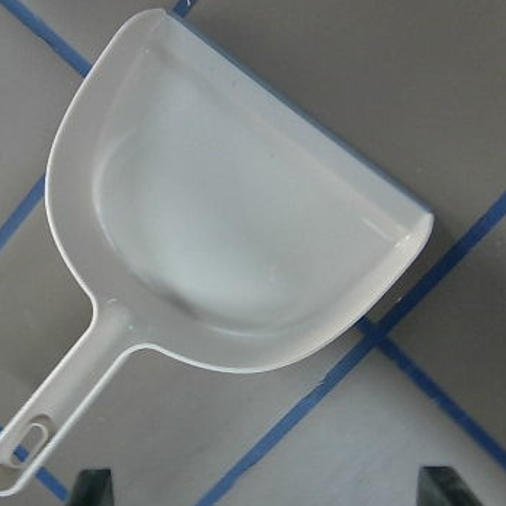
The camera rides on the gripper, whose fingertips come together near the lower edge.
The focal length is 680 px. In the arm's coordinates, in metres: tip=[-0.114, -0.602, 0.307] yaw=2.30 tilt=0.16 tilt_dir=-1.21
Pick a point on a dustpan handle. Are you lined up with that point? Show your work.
Dustpan handle: pixel (10, 461)
Spot straight below the gripper: (312, 313)
Error right in the image: about -0.180 m
Error up in the image: about -0.081 m
Image right, in the arm's axes = (cos(yaw), sin(yaw)) = (cos(2.30), sin(2.30)) = (-0.666, 0.746)
Image up, in the arm's axes = (-sin(yaw), cos(yaw)) = (-0.746, -0.666)
Move = error right * image right + error up * image up = -0.180 * (-0.666, 0.746) + (-0.081) * (-0.746, -0.666) = (0.180, -0.080) m
New position = tip + move = (-0.114, -0.602) + (0.180, -0.080) = (0.066, -0.682) m
Length of the move = sqrt(0.180^2 + (-0.080)^2) = 0.197 m
Lined up (within 0.02 m)? 0.197 >= 0.02, so no
